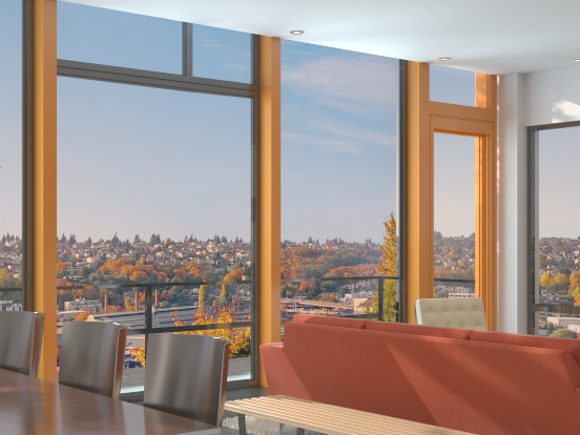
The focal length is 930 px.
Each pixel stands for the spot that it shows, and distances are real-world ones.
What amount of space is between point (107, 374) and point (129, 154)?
3978 millimetres

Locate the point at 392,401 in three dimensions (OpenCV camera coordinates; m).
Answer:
(0.58, 1.05, 5.31)

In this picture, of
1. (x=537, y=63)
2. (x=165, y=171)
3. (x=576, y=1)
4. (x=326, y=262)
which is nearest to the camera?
(x=576, y=1)

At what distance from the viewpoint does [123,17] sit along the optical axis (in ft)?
25.0

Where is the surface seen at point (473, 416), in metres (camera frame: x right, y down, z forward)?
(0.95, 1.03, 4.88)

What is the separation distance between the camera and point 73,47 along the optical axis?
7308mm

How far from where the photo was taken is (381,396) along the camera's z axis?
537 cm

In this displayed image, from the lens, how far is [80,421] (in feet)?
10.0

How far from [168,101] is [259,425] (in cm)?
293

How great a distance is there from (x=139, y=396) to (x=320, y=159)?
2.92 metres

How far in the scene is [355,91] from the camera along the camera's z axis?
30.6 feet

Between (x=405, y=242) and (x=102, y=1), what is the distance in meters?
4.16

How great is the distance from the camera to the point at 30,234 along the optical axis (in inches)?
276

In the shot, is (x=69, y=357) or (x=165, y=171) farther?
(x=165, y=171)

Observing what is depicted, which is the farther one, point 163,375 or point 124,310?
point 124,310

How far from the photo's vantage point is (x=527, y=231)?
10.4m

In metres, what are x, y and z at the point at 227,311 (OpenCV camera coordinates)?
(-0.56, 0.84, 8.24)

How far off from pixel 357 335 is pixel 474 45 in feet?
14.3

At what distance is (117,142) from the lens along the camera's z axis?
755cm

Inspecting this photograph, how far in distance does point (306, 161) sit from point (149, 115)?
177 cm

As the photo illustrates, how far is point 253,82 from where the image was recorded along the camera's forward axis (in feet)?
27.8

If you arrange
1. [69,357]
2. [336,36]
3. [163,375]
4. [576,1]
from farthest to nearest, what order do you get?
1. [336,36]
2. [576,1]
3. [69,357]
4. [163,375]
